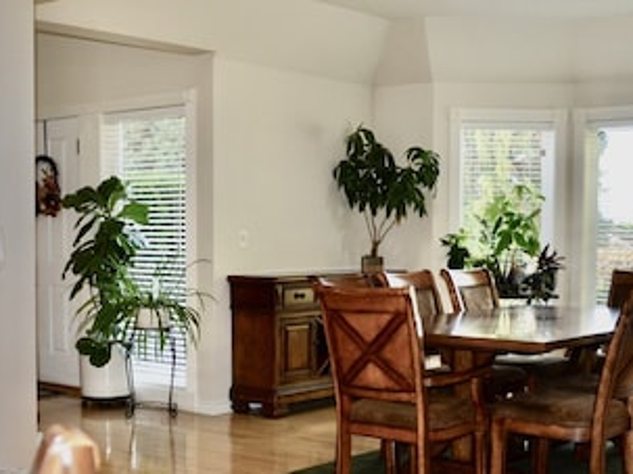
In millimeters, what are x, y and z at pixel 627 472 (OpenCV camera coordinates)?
(1362, 1035, 4756)

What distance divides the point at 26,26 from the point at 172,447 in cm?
307

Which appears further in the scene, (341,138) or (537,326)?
(341,138)

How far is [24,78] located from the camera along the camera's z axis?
11.0 ft

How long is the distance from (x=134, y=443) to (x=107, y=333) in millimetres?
917

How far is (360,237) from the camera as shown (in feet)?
27.0

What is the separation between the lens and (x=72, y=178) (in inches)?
306

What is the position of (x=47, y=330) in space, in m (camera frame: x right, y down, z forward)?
(-2.00, 0.70, 7.93)

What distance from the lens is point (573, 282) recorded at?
8396mm

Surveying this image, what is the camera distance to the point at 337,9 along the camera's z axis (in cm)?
757

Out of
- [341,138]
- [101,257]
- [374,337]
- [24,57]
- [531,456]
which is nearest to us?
[24,57]

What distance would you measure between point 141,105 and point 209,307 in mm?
1489

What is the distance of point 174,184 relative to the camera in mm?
7277

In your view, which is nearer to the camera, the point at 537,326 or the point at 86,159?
the point at 537,326

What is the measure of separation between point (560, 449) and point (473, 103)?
3212 mm

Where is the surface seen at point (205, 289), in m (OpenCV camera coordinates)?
(-0.72, 0.34, 7.02)

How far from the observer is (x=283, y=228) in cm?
750

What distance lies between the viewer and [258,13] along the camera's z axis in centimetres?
703

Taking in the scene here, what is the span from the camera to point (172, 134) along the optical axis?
727 centimetres

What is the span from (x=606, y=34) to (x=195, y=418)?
4.12 meters

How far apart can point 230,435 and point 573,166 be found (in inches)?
146

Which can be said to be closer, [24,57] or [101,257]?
[24,57]

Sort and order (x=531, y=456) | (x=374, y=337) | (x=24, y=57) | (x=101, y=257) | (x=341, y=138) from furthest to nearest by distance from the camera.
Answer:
(x=341, y=138) > (x=101, y=257) > (x=531, y=456) > (x=374, y=337) > (x=24, y=57)
